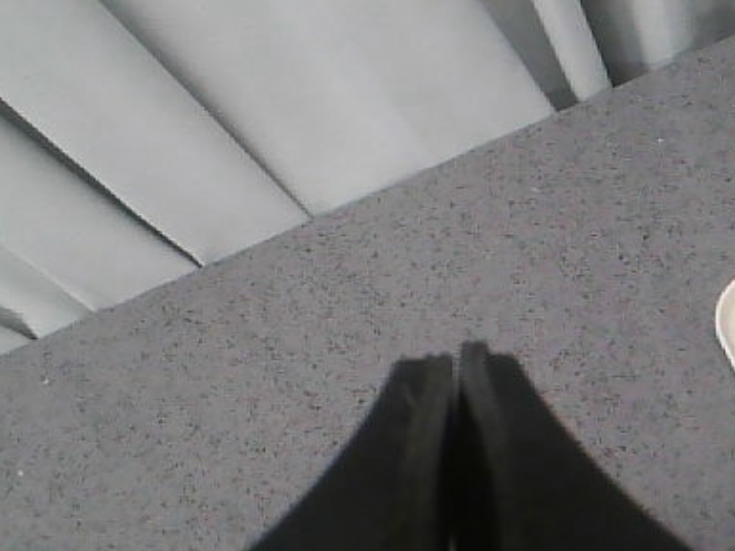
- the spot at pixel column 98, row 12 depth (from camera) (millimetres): 520
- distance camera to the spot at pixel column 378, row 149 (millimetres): 644
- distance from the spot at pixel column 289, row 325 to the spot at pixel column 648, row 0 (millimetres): 322
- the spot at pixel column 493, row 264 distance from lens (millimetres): 594
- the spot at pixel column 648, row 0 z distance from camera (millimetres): 597
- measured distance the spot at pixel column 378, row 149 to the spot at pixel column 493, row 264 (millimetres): 119
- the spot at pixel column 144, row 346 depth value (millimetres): 681
